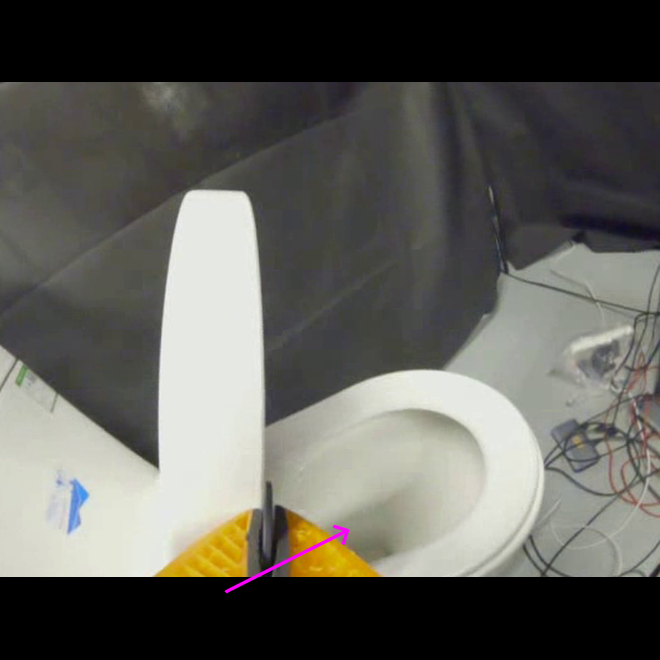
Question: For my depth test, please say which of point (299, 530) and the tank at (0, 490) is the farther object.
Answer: The tank at (0, 490).

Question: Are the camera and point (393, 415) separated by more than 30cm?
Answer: Yes.

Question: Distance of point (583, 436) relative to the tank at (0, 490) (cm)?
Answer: Approx. 94.1cm.

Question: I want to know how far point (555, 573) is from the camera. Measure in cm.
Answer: Approx. 47.6cm.

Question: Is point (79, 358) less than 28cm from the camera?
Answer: No.

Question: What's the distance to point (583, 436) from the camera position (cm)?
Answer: Approx. 70.2cm.

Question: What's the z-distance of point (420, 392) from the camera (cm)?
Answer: Approx. 47.6cm.

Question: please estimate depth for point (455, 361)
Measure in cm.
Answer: Approx. 107.8cm.

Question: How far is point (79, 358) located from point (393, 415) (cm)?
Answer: Approx. 49.9cm.

